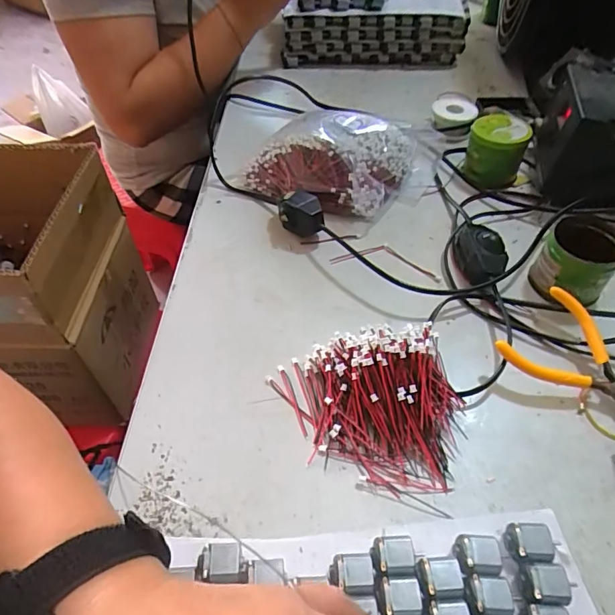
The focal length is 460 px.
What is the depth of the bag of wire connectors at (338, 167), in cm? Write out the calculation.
Endpoints: (274, 133), (417, 200)
Physical size ≈ 16.5 cm
Apparent size = sqrt((417 - 274)^2 + (200 - 133)^2) = 158 px
Depth = focal length * physical size / apparent size = 460 * 16.5 / 158 = 48.0 cm
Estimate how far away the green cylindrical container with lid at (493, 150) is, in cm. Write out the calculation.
Endpoints: (508, 113), (478, 188)
Physical size ≈ 8.3 cm
Apparent size = sqrt((508 - 478)^2 + (188 - 113)^2) = 81 px
Depth = focal length * physical size / apparent size = 460 * 8.3 / 81 = 47.1 cm
